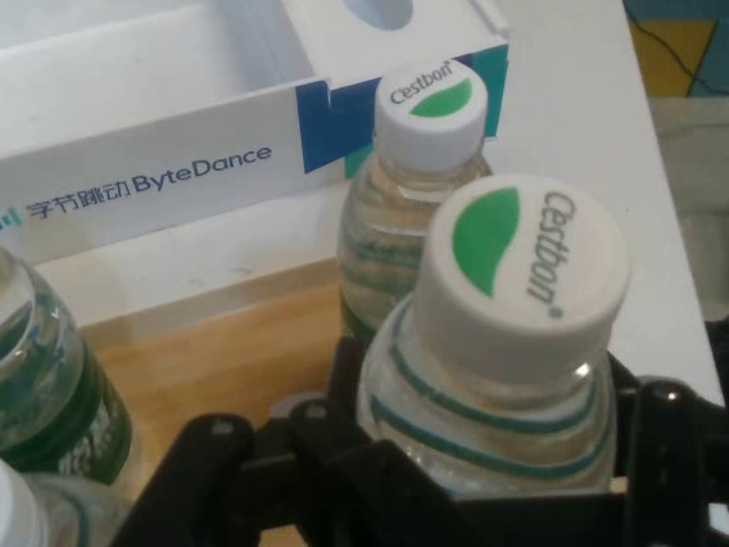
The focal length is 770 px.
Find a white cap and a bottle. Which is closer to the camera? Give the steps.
White cap: pixel (430, 104), depth ~ 21.9 cm
Bottle: pixel (499, 425), depth ~ 13.6 cm
Comparison: 13.6 < 21.9
Closer to the camera: bottle
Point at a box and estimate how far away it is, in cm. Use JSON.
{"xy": [131, 84], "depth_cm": 51.5}
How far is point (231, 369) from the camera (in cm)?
37.8
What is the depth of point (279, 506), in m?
0.133
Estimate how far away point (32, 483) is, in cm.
18.2
